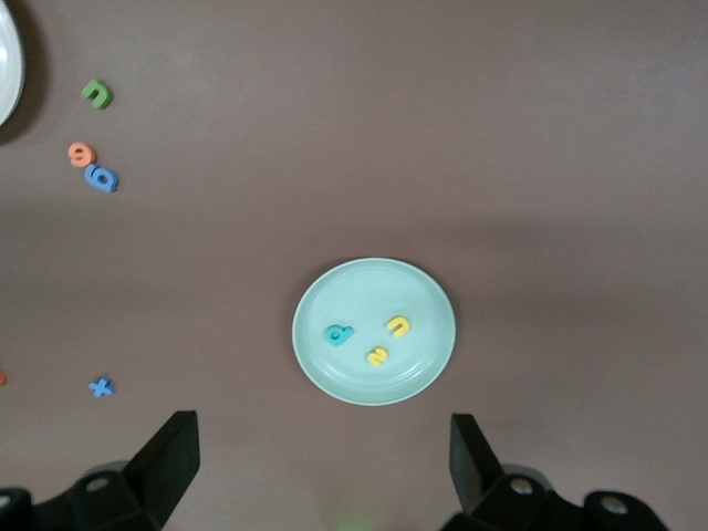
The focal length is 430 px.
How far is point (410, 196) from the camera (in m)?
0.500
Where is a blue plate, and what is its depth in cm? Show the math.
Position in the image: (374, 321)
Edge pixels: (292, 331), (455, 331)
Size in the image = 455 - 292 = 163 px
Actual size: about 19.9 cm
Distance from the camera = focal length * actual size / size in the image = 430 * 19.9 / 163 = 52.5 cm
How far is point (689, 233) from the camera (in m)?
0.509
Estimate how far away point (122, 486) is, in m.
0.108
